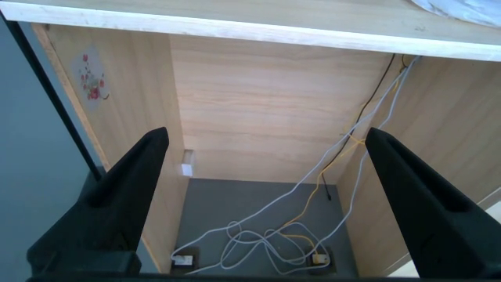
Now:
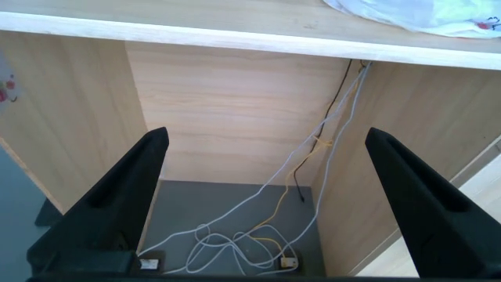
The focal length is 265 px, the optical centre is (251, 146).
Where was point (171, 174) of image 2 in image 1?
[202, 172]
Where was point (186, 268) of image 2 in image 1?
[221, 264]
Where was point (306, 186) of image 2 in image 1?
[332, 185]
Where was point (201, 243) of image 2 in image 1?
[234, 240]
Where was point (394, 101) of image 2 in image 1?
[443, 100]
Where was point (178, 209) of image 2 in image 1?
[208, 207]
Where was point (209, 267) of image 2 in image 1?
[243, 263]
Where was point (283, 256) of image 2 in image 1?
[316, 253]
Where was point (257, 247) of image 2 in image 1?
[289, 244]
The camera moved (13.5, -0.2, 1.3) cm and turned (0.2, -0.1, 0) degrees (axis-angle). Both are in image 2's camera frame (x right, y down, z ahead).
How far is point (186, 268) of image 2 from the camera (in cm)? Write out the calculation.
Same point in image 1: (221, 264)
Lens distortion: small
Without the rotation = (221, 264) rotated by (-0.2, 0.1, 0) degrees = (221, 265)
Disparity in x = 221 − 186 = 35 px
Pixels from centre = 221 − 251 = -30 px
Depth = (focal length × move right − pixels from centre × move ahead) ÷ disparity = (265 × 13.5 − (-30) × 1.3) ÷ 35 = (3577.5 − (-39)) ÷ 35 = 3616.5 ÷ 35 = 103.3 cm
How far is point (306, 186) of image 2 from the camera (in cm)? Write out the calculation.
Same point in image 1: (332, 185)
Lens distortion: small
Without the rotation = (332, 185) rotated by (-0.2, 0.1, 0) degrees = (333, 186)
Disparity in x = 333 − 306 = 27 px
Pixels from centre = 333 − 251 = 82 px
Depth = (focal length × move right − pixels from centre × move ahead) ÷ disparity = (265 × 13.5 − 82 × 1.3) ÷ 27 = (3577.5 − 106.6) ÷ 27 = 3470.9 ÷ 27 = 128.6 cm
